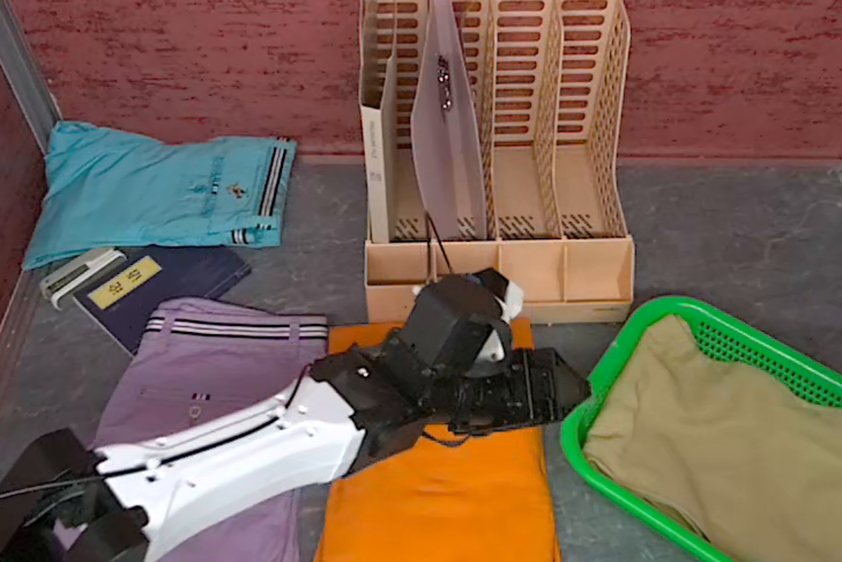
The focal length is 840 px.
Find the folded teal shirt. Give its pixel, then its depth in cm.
(106, 190), 115.5 cm
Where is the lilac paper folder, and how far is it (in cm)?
(449, 167), 120.1 cm
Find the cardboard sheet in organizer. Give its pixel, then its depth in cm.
(377, 121), 86.4 cm
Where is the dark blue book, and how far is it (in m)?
(124, 305), 1.053 m
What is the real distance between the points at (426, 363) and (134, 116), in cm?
76.3
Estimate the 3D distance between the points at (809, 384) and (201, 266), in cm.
74.6
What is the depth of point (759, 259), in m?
1.126
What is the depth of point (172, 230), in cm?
110.6
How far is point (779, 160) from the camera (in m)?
1.259
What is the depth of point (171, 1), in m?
1.062
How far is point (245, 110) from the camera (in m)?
1.203
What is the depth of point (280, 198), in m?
1.171
